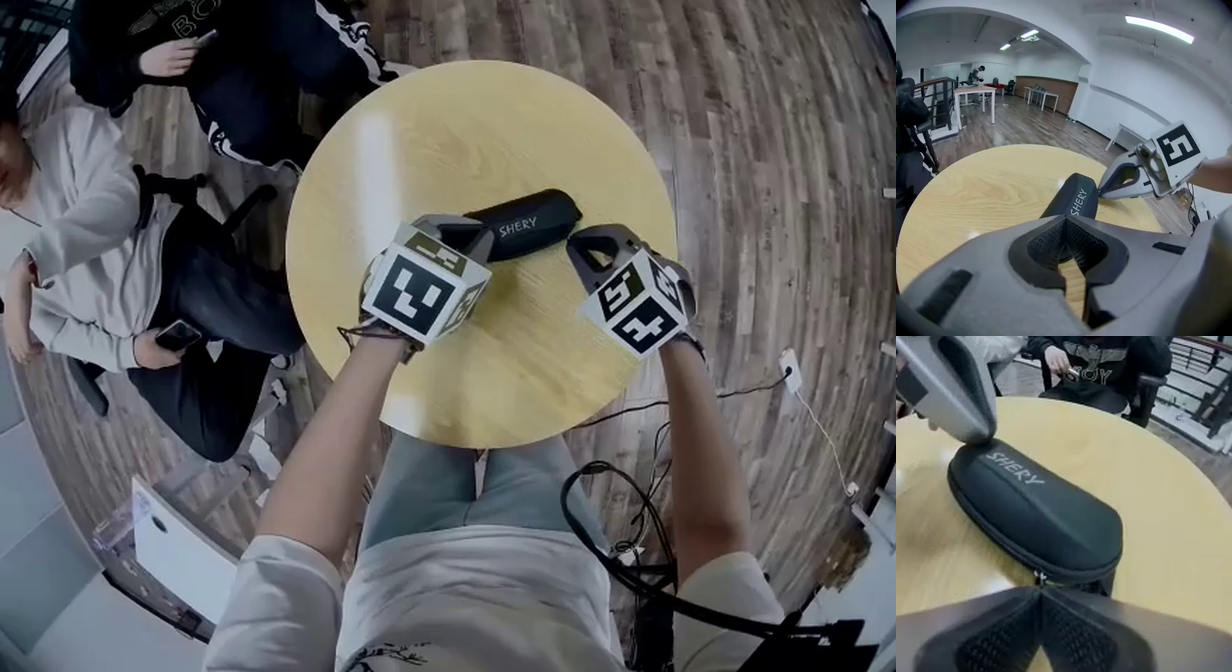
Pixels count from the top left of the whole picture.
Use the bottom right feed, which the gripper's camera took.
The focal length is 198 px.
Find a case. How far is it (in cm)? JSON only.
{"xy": [1035, 502], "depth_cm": 12.6}
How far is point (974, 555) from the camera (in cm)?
14.9
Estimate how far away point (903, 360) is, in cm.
9.4
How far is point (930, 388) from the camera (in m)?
0.108
